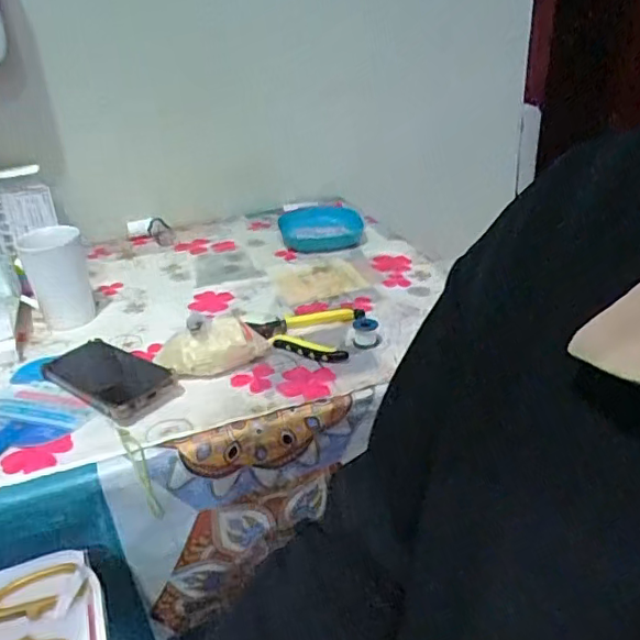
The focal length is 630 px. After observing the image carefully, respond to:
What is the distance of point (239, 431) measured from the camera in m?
0.63

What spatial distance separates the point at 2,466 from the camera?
0.59m

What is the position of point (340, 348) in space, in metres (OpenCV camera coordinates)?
(0.024, 0.033, 0.739)

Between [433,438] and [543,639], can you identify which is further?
[433,438]

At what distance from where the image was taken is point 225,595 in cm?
71.5

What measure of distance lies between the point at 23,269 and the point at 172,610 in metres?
0.45

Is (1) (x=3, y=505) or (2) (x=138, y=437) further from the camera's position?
(2) (x=138, y=437)

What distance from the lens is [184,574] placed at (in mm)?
679

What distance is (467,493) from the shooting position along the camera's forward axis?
0.28m

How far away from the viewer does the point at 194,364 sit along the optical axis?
0.69m

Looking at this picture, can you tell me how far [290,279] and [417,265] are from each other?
0.639 ft

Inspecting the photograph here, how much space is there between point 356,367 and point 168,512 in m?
0.25

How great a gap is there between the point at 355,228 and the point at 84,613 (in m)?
0.73

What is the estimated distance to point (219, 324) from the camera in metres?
0.69

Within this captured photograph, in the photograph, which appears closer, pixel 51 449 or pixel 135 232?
pixel 51 449

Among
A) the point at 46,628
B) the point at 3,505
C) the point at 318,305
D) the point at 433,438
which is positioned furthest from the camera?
the point at 318,305

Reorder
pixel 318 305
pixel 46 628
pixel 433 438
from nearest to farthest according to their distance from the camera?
pixel 433 438
pixel 46 628
pixel 318 305

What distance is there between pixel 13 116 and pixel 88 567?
767mm

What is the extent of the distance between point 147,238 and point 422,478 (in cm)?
88.4

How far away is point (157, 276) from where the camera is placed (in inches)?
36.84

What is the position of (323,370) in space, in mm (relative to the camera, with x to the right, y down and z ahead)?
(4, 56, 702)

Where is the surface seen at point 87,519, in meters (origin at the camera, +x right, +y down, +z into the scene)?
(-0.221, 0.190, 0.595)

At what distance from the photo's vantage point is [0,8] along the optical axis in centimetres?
72.1
